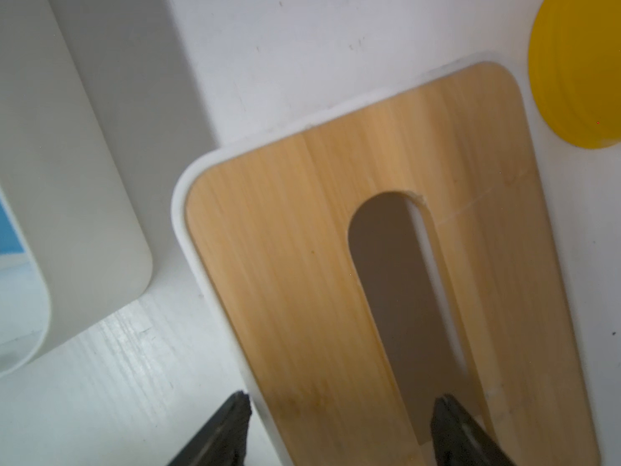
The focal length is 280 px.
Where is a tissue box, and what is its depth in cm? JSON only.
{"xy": [302, 260], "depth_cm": 8.7}
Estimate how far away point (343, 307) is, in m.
0.091
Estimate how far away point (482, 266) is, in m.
0.099
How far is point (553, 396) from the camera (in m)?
0.110
